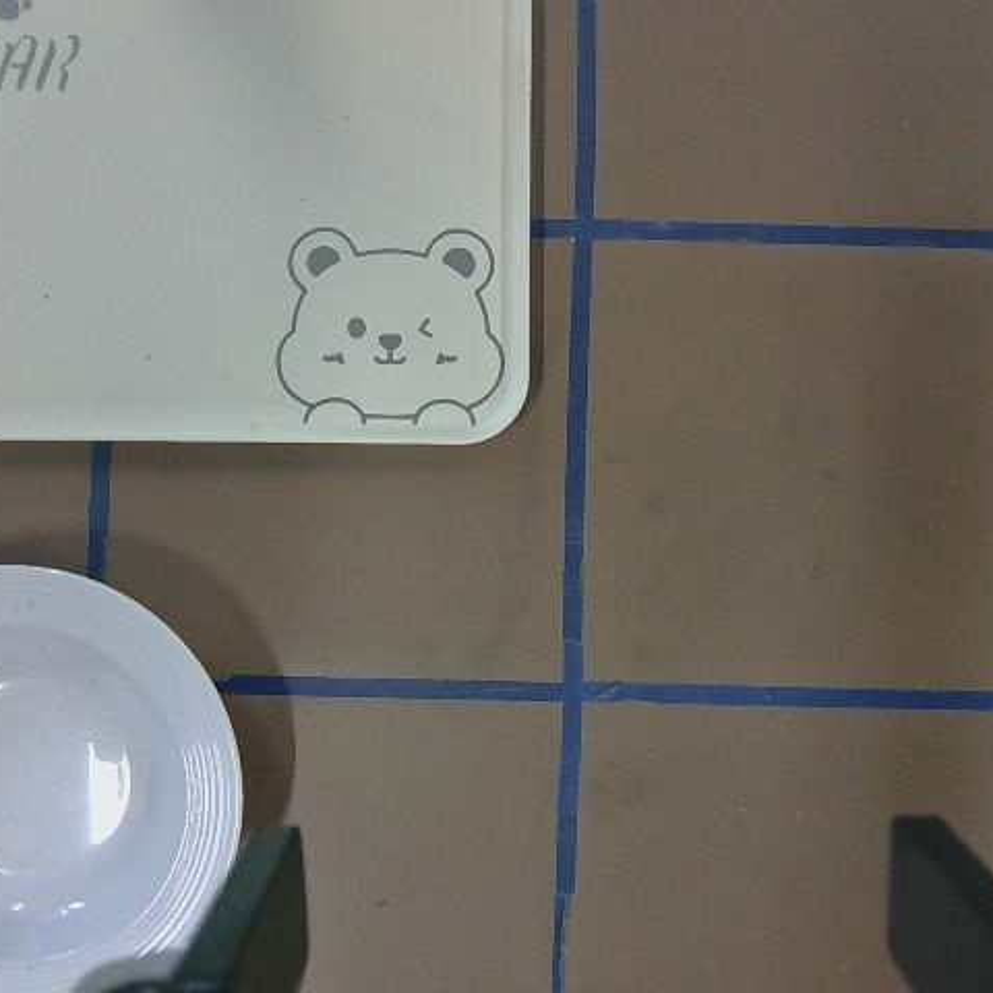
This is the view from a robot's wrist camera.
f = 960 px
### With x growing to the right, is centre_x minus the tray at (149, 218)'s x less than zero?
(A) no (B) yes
(A) no

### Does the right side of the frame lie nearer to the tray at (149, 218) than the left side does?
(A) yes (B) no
(B) no

